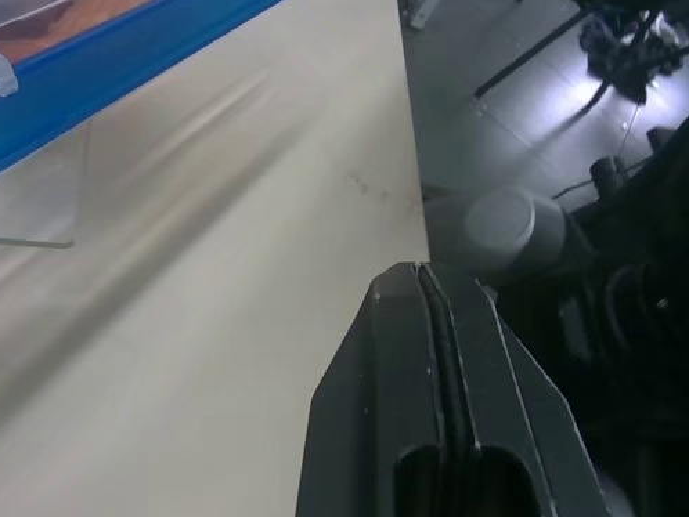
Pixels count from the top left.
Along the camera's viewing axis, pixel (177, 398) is 7 inches out.
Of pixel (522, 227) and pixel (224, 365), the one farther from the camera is pixel (522, 227).
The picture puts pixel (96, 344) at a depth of 7 inches.
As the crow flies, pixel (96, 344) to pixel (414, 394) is 5 inches.
